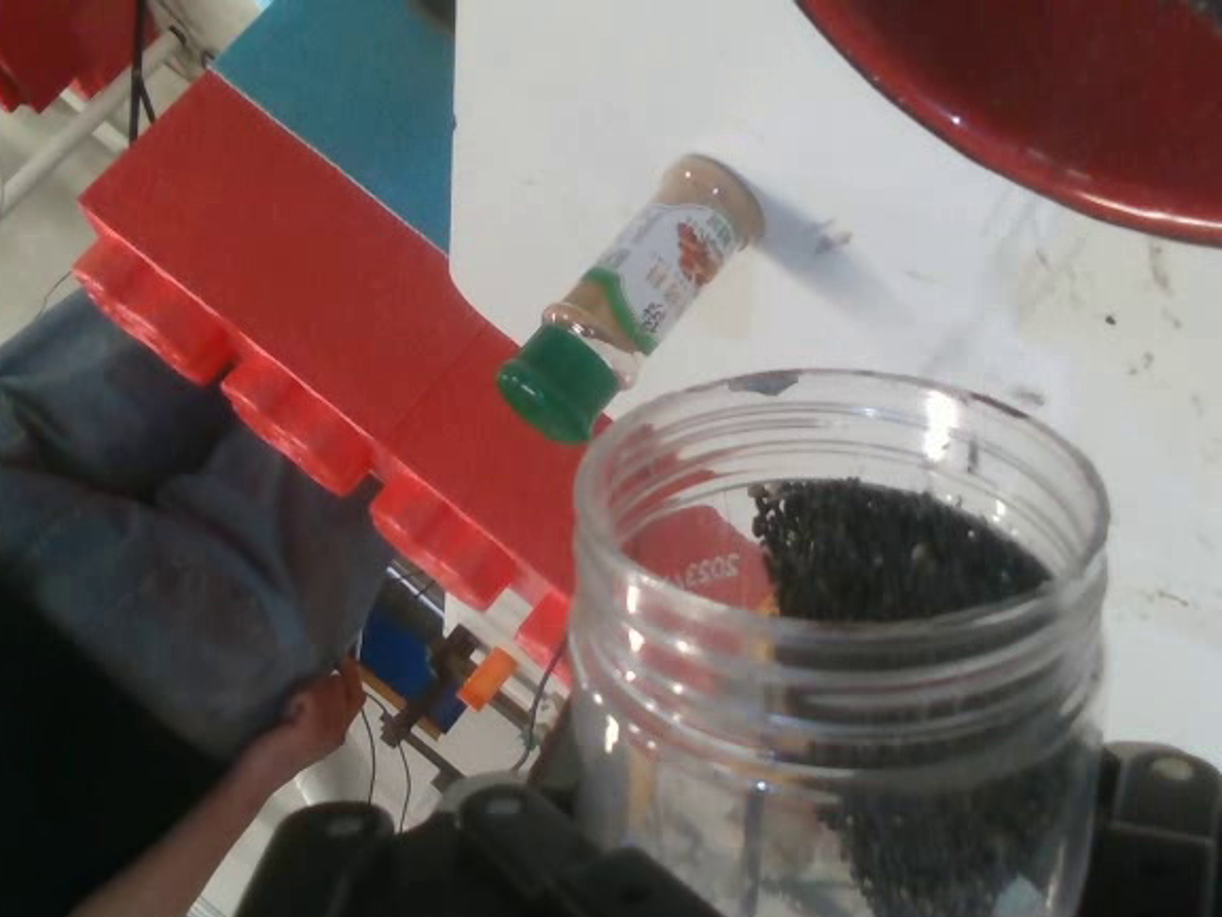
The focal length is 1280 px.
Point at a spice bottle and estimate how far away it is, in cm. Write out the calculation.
Pixel: (594, 339)
Edge pixels: (527, 420), (735, 177)
Size in pixels = √((735 - 527)² + (420 - 177)²) = 320 px
True size ≈ 10.3 cm
Distance = focal length · true size / size in pixels = 1280 · 10.3 / 320 = 41.2 cm
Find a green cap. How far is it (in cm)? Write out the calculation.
Pixel: (555, 382)
Edge pixels: (522, 349), (596, 419)
Size in pixels = √((596 - 522)² + (419 - 349)²) = 102 px
True size ≈ 3.2 cm
Distance = focal length · true size / size in pixels = 1280 · 3.2 / 102 = 40.2 cm
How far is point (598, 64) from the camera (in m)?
0.419
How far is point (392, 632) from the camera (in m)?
4.034
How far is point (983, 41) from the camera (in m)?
0.231
